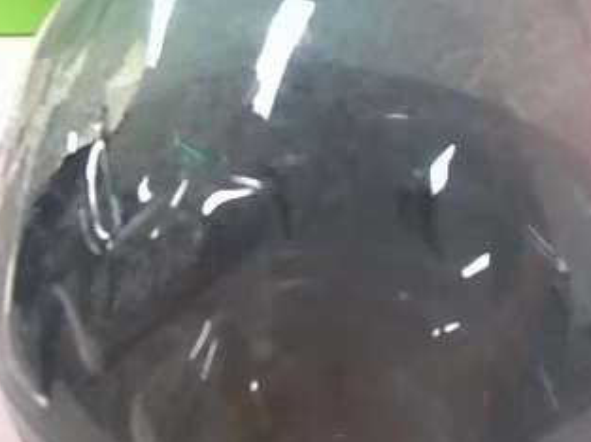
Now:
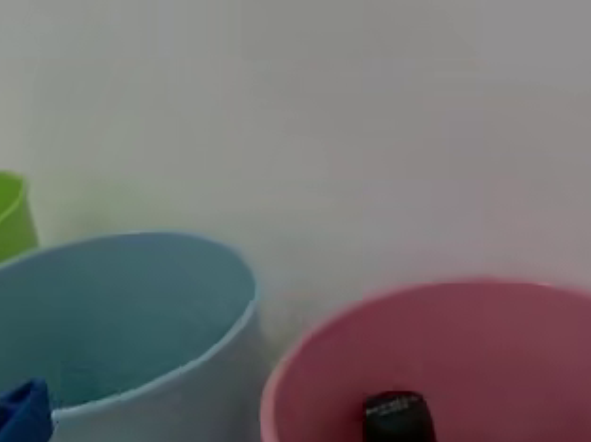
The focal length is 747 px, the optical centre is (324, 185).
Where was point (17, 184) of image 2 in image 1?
out of view
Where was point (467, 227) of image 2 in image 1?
out of view
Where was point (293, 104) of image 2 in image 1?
out of view
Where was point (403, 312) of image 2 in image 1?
out of view
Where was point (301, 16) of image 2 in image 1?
out of view
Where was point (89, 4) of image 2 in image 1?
out of view
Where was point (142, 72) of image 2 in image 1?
out of view
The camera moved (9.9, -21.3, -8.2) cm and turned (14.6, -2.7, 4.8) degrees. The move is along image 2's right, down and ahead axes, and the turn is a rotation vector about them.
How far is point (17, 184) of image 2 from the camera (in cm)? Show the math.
In image 1: out of view, so can't triangulate
Estimated depth ≈ 52.4 cm
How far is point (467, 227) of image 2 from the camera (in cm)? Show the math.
In image 1: out of view, so can't triangulate
Estimated depth ≈ 36.6 cm
